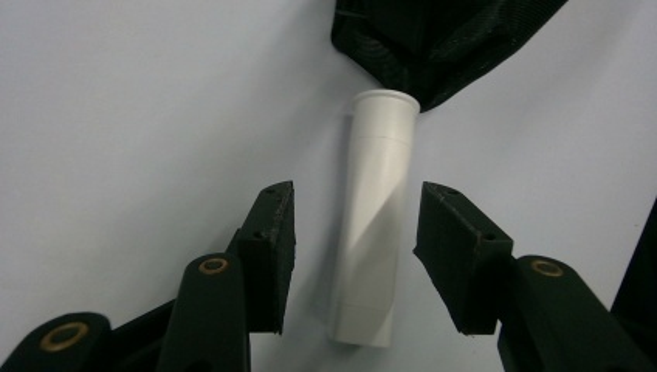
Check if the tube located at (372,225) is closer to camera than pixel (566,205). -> yes
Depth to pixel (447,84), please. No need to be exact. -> approximately 13 cm
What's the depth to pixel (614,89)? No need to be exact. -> approximately 17 cm
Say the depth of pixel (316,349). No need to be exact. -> approximately 13 cm
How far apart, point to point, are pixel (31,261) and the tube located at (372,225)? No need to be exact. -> approximately 13 cm
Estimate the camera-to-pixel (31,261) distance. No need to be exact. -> approximately 13 cm
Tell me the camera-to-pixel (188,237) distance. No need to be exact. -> approximately 13 cm
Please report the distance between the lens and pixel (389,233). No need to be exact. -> approximately 12 cm
